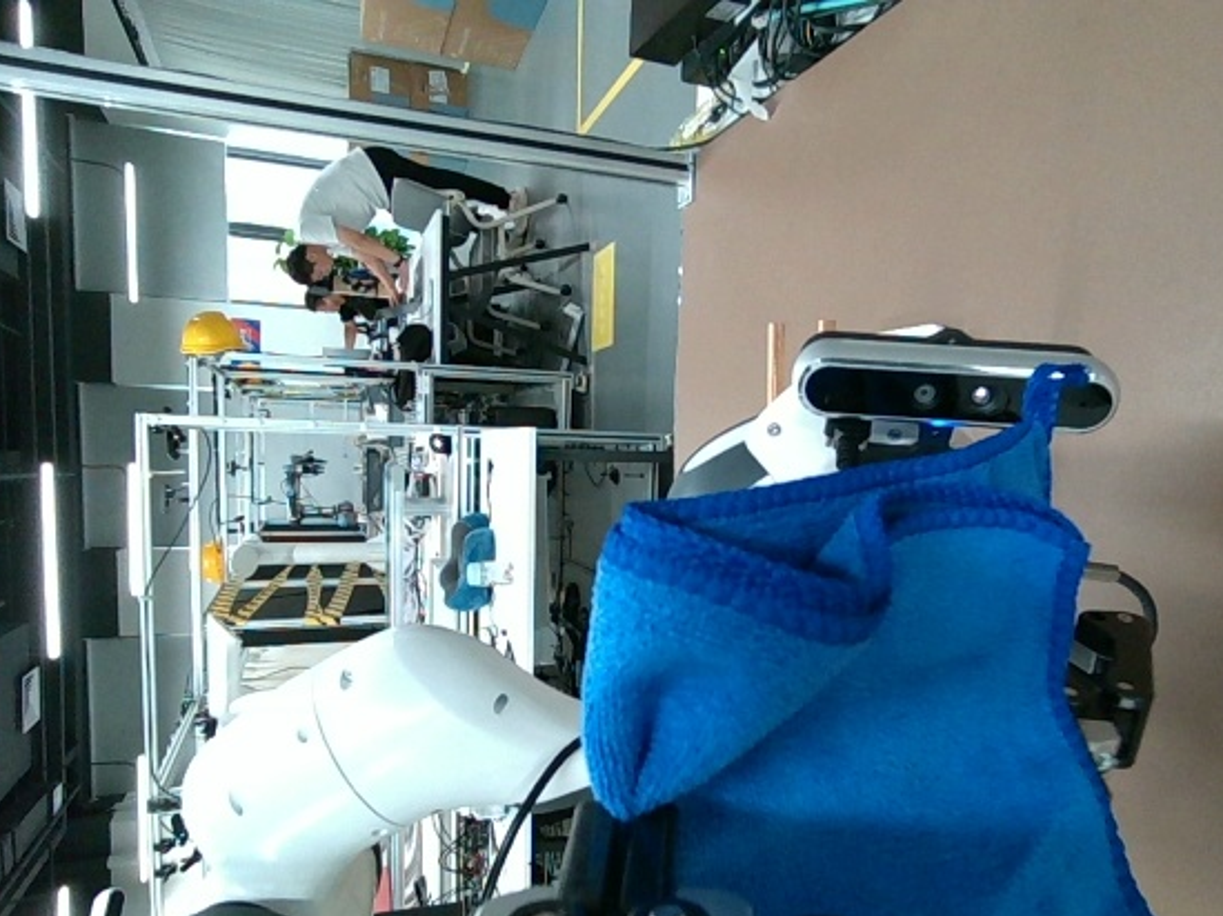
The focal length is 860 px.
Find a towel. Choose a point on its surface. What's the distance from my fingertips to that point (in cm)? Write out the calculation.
Where the fingertips would meet: pixel (627, 850), depth: about 16.4 cm
Towel: pixel (828, 656), depth: about 13.1 cm
Ahead = object depth - fingertip depth = 13.1 - 16.4 = -3.3 cm
Right of the fingertips: about 3.3 cm
Down from the fingertips: about -4.2 cm
Distance = sqrt(ahead^2 + right^2 + down^2) = sqrt((-3.3)^2 + 3.3^2 + (-4.2)^2) = 6.3 cm
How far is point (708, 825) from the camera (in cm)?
14.0
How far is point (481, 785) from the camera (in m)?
0.429
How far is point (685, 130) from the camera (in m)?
1.238
